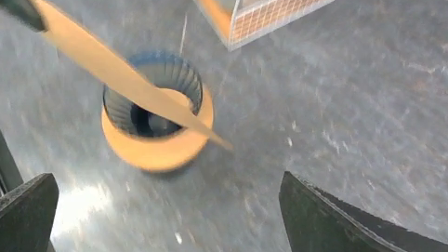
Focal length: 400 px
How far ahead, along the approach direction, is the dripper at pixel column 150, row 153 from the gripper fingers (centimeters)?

16.7 cm.

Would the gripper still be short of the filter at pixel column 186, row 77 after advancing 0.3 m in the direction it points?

No.

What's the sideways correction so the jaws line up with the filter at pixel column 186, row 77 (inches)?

Right 0.7 in.

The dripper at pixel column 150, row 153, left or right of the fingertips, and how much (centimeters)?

Left 1.9 cm.

